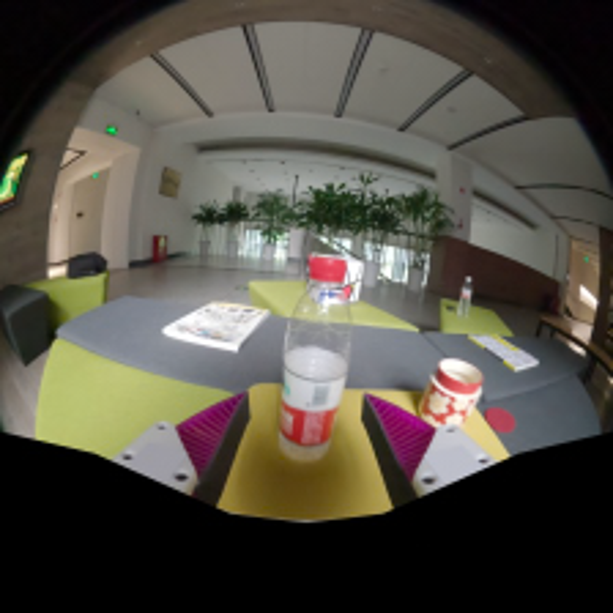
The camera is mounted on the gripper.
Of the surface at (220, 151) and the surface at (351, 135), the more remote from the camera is the surface at (220, 151).
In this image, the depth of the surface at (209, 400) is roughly 1.2 ft.
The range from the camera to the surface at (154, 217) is 13.9 ft.
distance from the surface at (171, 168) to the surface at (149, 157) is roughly 3.2 ft
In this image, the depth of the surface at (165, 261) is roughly 16.5 ft.
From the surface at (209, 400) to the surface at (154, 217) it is 17.8 ft.
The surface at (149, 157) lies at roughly 10.7 ft from the camera.
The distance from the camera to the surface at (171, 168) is 13.8 ft.
